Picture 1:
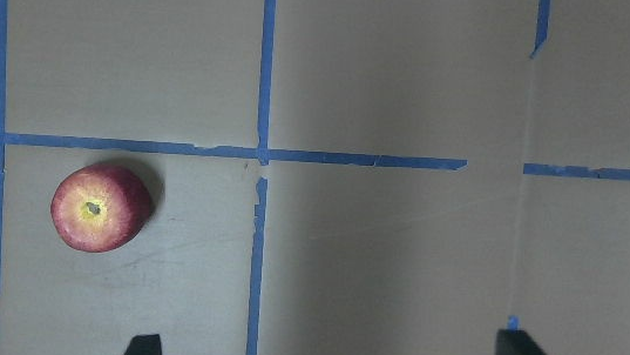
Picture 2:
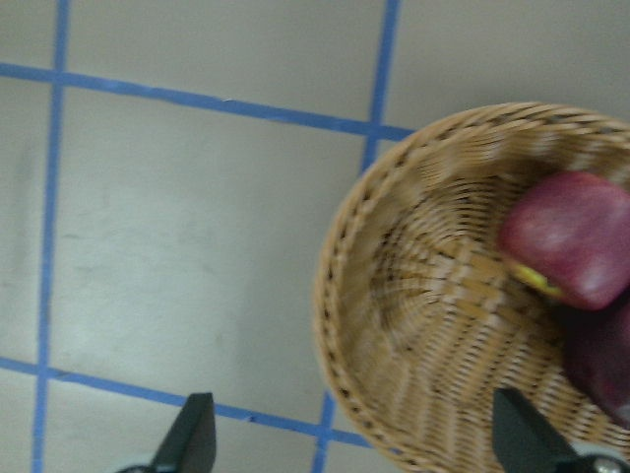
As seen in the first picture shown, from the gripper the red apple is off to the left.
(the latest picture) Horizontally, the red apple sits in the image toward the right.
